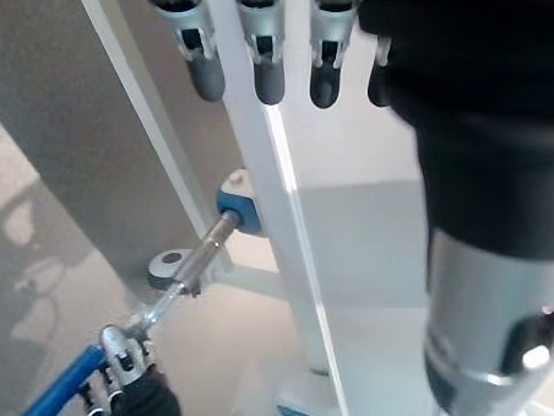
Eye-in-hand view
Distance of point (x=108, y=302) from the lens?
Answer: About 74.0 centimetres.
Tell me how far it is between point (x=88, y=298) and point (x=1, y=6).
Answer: About 45.3 centimetres.
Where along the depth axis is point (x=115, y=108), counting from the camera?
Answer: About 69.8 centimetres.
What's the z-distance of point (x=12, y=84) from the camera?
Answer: About 57.0 centimetres.
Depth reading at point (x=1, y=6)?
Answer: About 54.5 centimetres.
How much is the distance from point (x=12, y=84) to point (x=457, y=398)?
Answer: About 66.2 centimetres.
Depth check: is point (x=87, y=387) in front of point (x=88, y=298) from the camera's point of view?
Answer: Yep.
